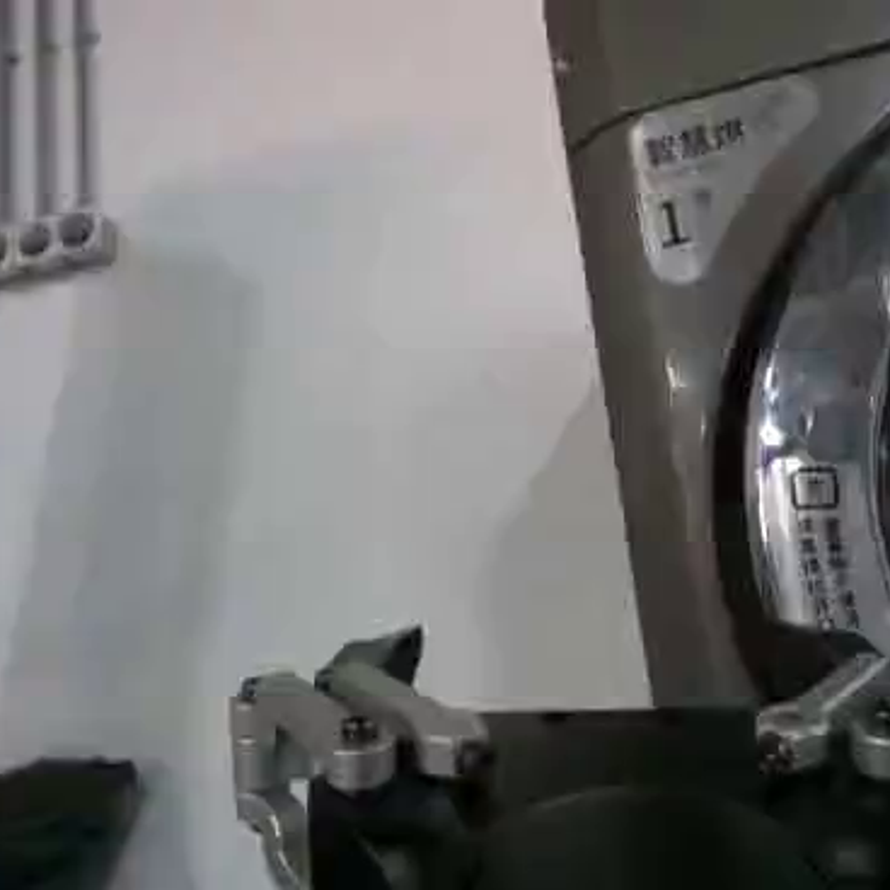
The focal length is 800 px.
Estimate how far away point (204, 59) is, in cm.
156.2
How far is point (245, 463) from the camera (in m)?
1.387
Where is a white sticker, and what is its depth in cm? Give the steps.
Location: (707, 143)
Endpoints: (645, 118), (750, 192)
Apparent size = sqrt((750 - 645)**2 + (192 - 118)**2) = 128 px
True size ~ 8.8 cm
Distance from the camera = focal length * true size / apparent size = 800 * 8.8 / 128 = 55.0 cm
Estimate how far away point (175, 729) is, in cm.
131.9
